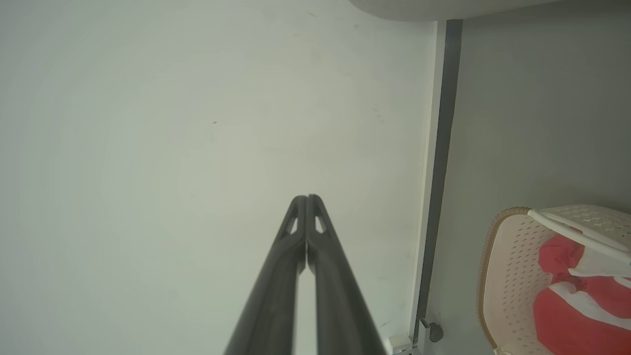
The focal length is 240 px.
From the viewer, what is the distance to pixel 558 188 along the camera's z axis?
34.5 cm

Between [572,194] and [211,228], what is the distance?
2.171 feet

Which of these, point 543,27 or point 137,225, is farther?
point 137,225

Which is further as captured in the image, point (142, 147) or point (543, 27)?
point (142, 147)

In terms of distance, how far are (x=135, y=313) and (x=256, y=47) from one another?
67.8 cm

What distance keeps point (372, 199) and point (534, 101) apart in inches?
14.46

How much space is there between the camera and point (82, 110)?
447mm

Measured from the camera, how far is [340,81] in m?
0.529

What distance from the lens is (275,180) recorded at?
571mm

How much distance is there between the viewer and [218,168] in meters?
0.537

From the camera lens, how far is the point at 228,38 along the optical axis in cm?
46.5

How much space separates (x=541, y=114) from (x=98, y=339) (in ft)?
3.385

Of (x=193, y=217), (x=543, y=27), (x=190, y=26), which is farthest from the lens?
(x=193, y=217)

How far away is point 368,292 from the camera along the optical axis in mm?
735

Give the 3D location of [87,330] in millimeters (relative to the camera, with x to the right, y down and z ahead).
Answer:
(-560, 330, 569)

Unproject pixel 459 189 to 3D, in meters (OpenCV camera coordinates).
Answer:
(0.310, -0.015, 0.524)

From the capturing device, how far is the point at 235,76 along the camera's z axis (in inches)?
19.18

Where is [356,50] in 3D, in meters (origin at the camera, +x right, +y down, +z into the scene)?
(0.086, -0.311, 0.515)

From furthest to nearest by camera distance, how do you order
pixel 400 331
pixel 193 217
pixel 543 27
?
pixel 400 331, pixel 193 217, pixel 543 27

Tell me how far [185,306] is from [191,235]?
20.3 cm

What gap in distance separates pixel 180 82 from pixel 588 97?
649 mm

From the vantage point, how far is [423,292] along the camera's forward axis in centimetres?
68.5

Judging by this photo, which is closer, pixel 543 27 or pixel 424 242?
pixel 543 27
